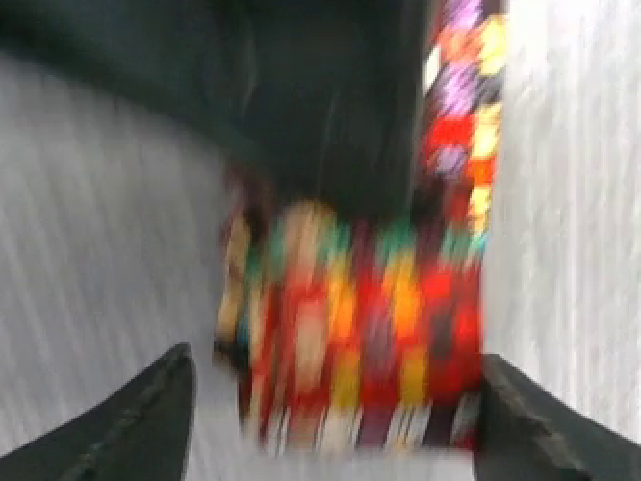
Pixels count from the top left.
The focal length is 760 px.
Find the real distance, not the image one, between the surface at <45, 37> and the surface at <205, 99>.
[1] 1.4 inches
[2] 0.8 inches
2
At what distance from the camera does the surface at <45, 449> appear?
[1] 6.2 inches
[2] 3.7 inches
2
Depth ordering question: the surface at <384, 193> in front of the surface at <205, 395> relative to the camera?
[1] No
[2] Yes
2
